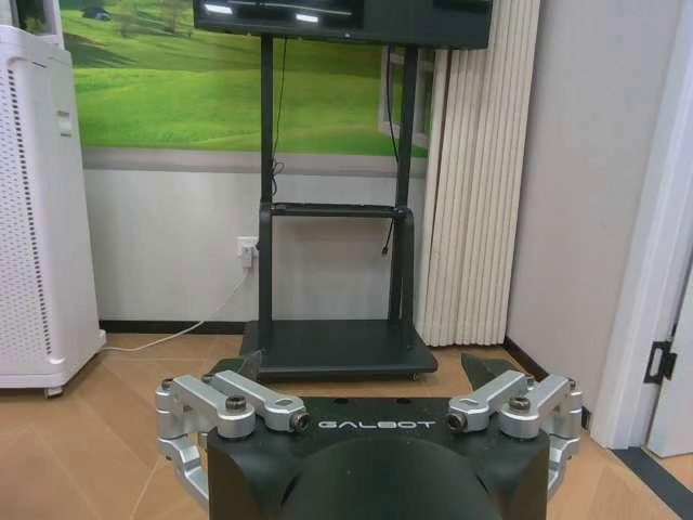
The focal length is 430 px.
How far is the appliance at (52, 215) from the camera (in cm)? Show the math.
Real size ~ 102.6 cm
Edge pixels: (52, 46), (52, 394)
Size in pixels = 394 - 46 = 348 px
Distance = focal length * real size / size in pixels = 430 * 102.6 / 348 = 126.8 cm
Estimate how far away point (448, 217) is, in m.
1.629
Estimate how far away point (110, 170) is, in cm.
162.4
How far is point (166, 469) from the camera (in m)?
1.004
